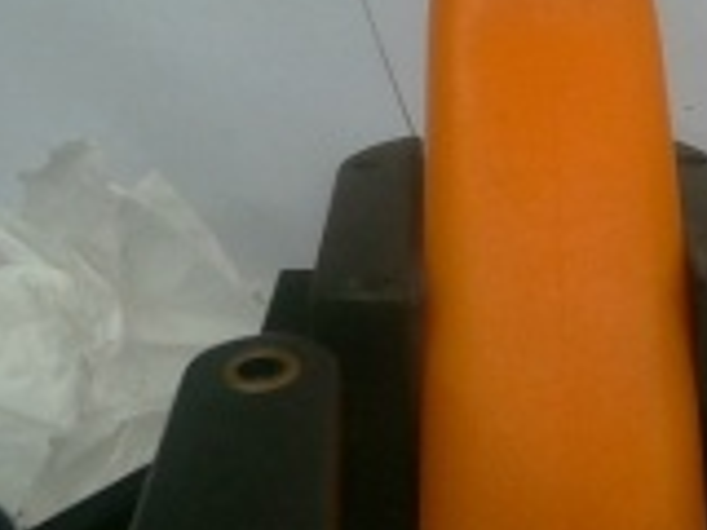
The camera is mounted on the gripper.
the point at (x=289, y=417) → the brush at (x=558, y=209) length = 1.3 in
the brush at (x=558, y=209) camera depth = 3.4 in
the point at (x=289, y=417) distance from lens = 2.7 in
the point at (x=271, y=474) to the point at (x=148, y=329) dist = 3.7 in
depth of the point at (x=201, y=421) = 2.7 in
